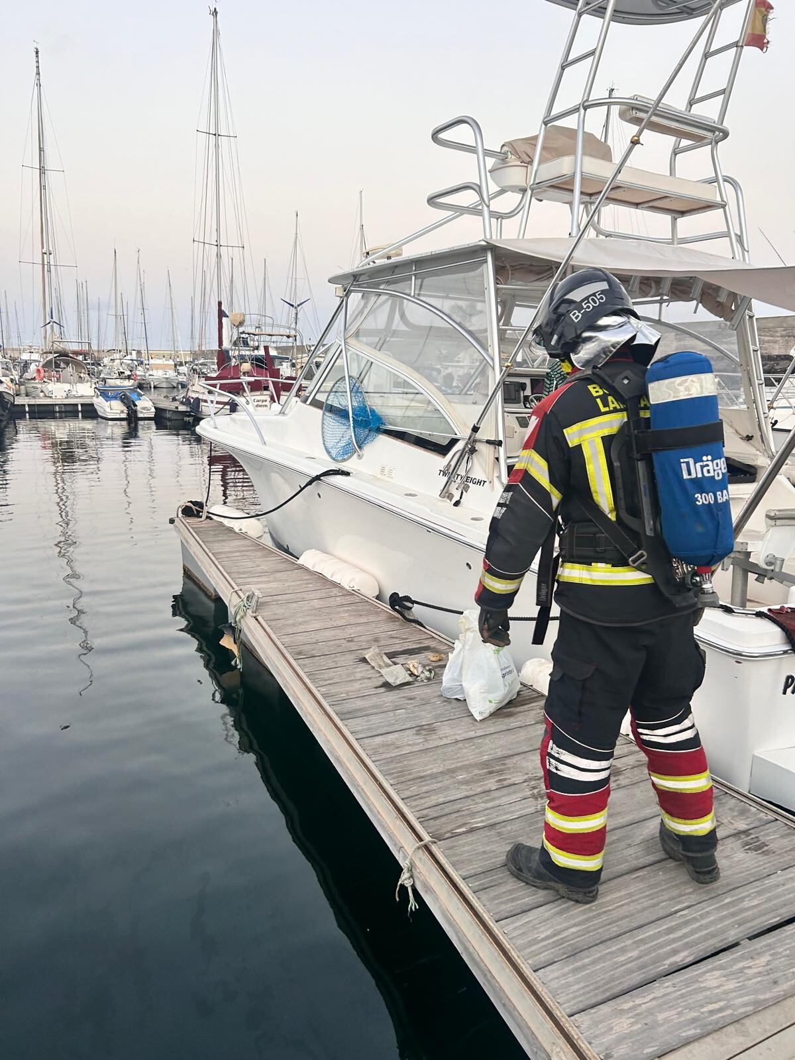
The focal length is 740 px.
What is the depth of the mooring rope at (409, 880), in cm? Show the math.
Opposite edges: (429, 837), (408, 915)
Physical size: about 27.2 cm
Apparent size = sqrt((429 - 408)^2 + (915 - 837)^2) = 81 px
Depth = focal length * physical size / apparent size = 740 * 27.2 / 81 = 248.5 cm
